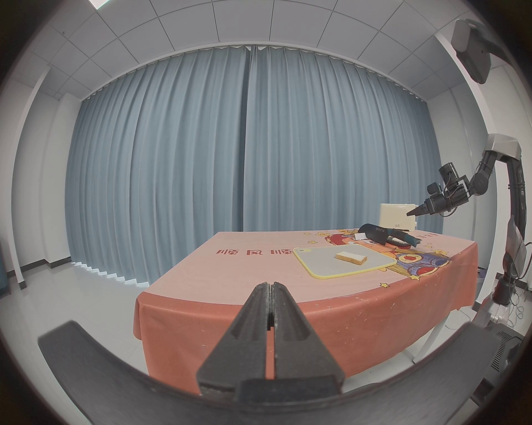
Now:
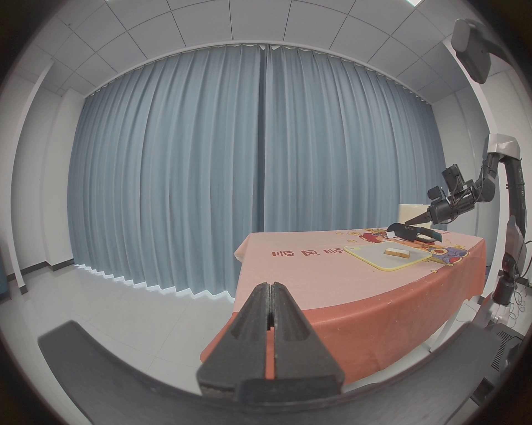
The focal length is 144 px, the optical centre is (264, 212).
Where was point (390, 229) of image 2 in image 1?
[361, 231]
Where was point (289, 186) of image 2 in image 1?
[270, 186]
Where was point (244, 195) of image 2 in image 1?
[225, 195]
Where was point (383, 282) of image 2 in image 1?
[302, 291]
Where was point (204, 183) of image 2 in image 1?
[188, 183]
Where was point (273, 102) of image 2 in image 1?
[255, 102]
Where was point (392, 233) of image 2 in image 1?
[363, 235]
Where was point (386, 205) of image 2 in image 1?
[374, 205]
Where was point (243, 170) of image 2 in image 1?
[224, 170]
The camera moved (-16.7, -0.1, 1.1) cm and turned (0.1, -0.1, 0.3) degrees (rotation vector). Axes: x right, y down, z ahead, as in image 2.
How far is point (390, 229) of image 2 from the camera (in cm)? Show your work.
Same point in image 1: (361, 231)
Lens distortion: too large to triangulate
Depth ≈ 54.2 cm
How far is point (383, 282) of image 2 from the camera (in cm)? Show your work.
Same point in image 1: (302, 291)
Lens distortion: too large to triangulate
Depth ≈ 21.4 cm
